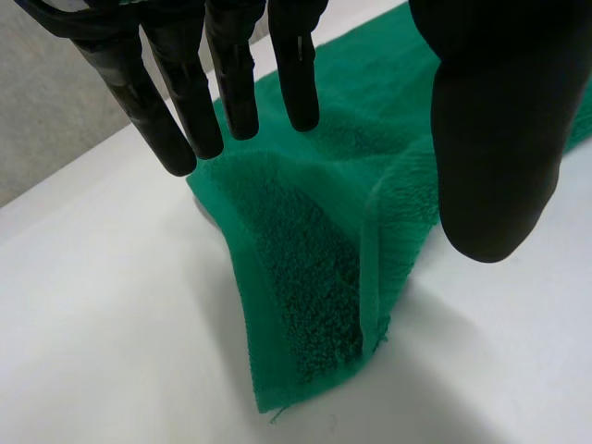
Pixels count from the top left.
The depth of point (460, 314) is 155 mm.
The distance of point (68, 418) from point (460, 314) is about 217 mm.
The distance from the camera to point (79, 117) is 544 mm.
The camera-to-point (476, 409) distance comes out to 129 mm.
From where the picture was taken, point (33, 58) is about 488 mm away.
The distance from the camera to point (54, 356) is 248 mm.
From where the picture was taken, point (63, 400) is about 217 mm away.
